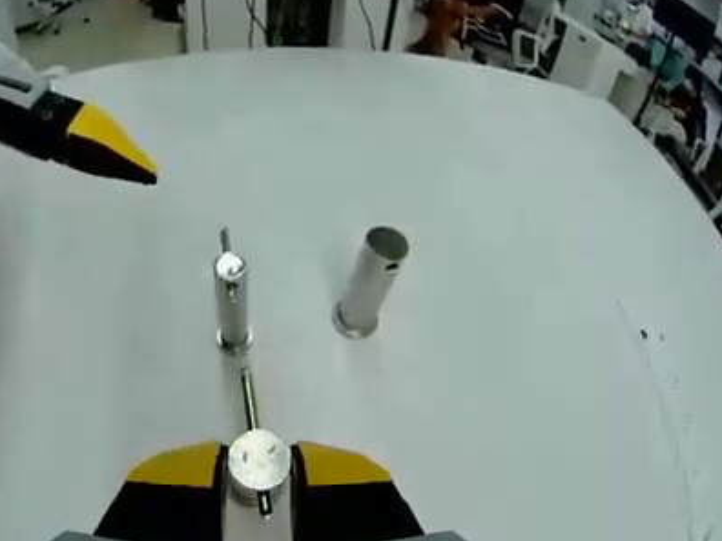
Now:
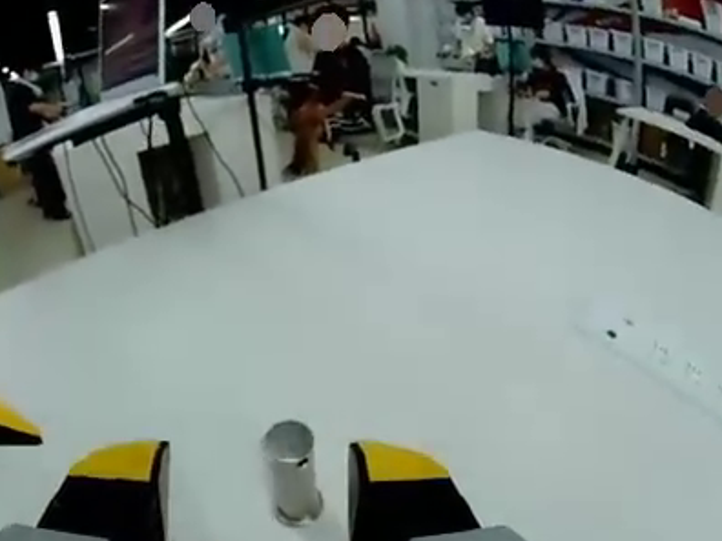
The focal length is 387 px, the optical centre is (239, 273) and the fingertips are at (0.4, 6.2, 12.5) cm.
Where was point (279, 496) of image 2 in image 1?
[345, 301]
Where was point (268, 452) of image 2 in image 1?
[368, 250]
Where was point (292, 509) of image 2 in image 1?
[351, 319]
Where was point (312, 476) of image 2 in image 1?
[388, 289]
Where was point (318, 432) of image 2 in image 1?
[410, 248]
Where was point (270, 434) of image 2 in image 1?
[369, 235]
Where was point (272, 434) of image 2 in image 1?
[370, 235]
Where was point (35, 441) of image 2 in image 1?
[148, 180]
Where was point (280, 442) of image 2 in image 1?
[375, 243]
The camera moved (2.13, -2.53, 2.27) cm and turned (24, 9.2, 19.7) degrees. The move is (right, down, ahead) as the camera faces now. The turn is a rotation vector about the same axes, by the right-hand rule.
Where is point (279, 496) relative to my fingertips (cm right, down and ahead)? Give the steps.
In image 1: (345, 301)
Lens distortion: too large to triangulate
Depth by eye ≈ 15.1 cm
Right of the camera ≈ 1.8 cm
Down from the camera ≈ 9.9 cm
Offset = (right, down, depth) - fingertips = (1.8, 9.9, 15.1) - (0.4, 6.2, 12.5) = (1.4, 3.7, 2.6) cm
Between the fingers? no
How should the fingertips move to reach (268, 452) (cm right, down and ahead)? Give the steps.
In image 1: (368, 250)
Lens distortion: too large to triangulate
Depth by eye ≈ 13.4 cm
Right of the camera ≈ 1.1 cm
Down from the camera ≈ 6.7 cm
Offset = (right, down, depth) - fingertips = (1.1, 6.7, 13.4) - (0.4, 6.2, 12.5) = (0.7, 0.5, 0.9) cm
Between the fingers? maybe
